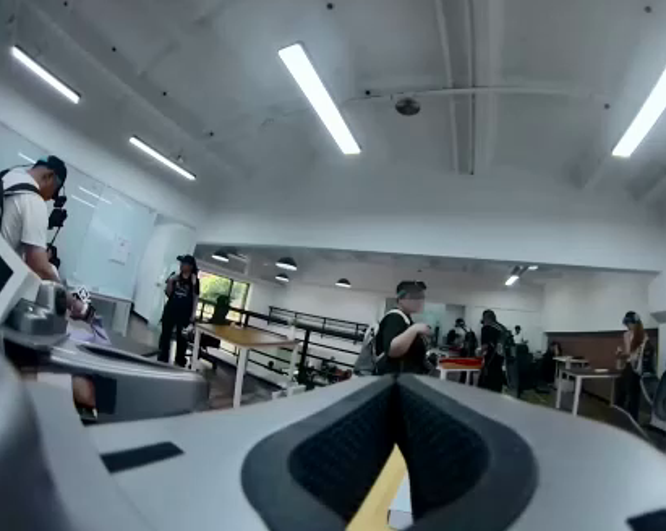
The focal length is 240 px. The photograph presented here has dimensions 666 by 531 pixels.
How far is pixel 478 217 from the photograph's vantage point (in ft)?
9.179

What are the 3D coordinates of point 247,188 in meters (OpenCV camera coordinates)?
(-1.831, -1.565, 5.073)

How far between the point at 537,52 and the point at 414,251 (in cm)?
263.4

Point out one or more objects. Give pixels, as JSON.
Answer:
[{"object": "folder", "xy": [399, 502]}]

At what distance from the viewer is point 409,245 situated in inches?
124.17

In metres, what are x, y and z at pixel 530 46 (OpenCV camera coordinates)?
(1.558, -1.940, 1.190)

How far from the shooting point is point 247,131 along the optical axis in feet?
12.635

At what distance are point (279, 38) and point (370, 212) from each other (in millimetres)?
2491

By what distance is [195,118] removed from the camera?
3.717 metres

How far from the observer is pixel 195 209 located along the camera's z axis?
17.950 ft

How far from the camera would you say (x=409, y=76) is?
205.3 cm

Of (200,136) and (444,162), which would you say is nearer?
(444,162)

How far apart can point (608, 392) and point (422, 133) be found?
601.7cm

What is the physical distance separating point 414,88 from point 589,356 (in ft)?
21.238

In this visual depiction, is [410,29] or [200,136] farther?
[200,136]

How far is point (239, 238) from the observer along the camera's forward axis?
4.773 m

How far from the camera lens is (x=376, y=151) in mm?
3437

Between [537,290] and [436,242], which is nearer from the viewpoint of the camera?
[436,242]
